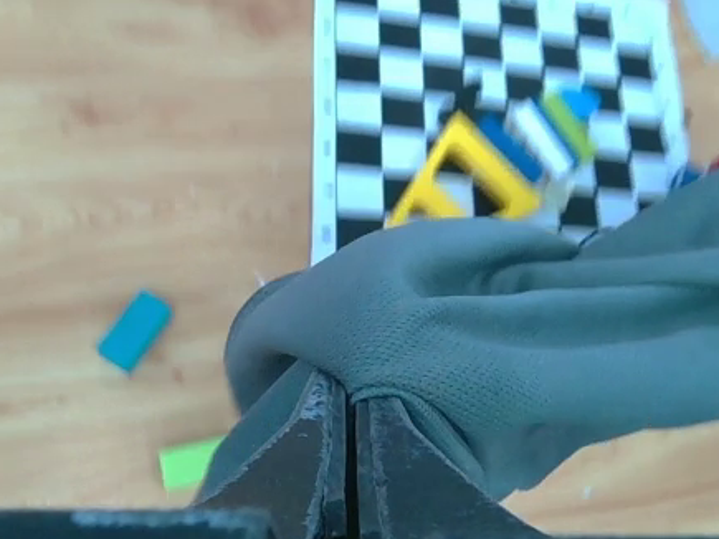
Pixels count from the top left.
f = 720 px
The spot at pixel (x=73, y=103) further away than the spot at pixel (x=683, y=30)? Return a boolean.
False
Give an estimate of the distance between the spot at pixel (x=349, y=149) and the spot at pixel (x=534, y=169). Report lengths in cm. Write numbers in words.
Fifteen centimetres.
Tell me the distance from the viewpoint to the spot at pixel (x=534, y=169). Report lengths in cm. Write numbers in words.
Fifty-six centimetres.
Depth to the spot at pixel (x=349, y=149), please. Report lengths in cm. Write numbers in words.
Fifty-seven centimetres.
